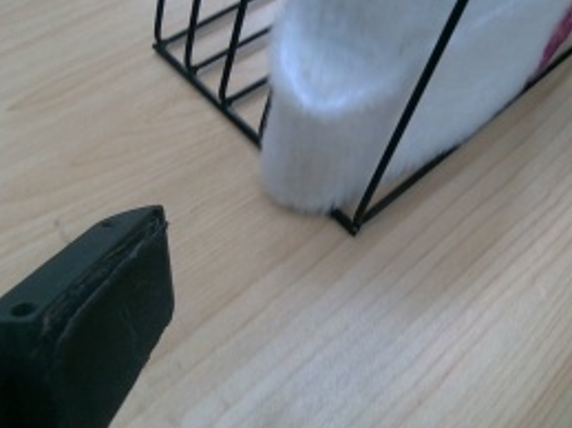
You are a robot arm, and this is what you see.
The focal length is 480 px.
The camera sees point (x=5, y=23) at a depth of 11.6 inches.
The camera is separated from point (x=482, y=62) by 7.3 inches.
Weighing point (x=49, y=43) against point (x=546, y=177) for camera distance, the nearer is point (x=546, y=177).
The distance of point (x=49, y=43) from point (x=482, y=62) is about 9.2 inches.
